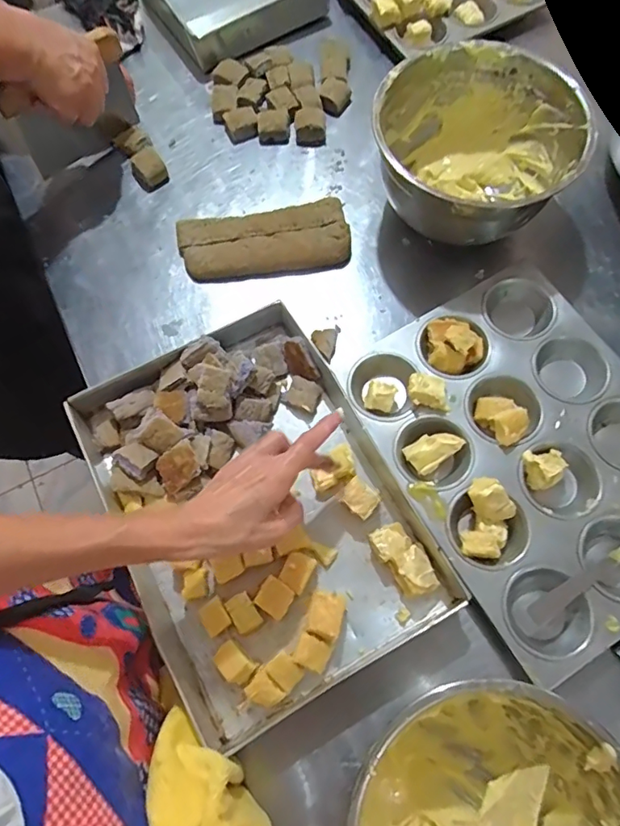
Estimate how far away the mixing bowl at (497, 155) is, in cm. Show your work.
Edges: (374, 139), (596, 139)
Real span ≈ 23.7 cm
Span in pixels = 596 − 374 = 222 px
Focal length ≈ 510 px
Depth = focal length × real span / span in pixels = 510 × 23.7 / 222 = 54.4 cm
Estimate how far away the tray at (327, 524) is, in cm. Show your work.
Edges: (141, 364), (339, 684)
Real span ≈ 34.8 cm
Span in pixels = √((339 − 141)² + (684 − 364)²) = 376 px
Depth = focal length × real span / span in pixels = 510 × 34.8 / 376 = 47.2 cm
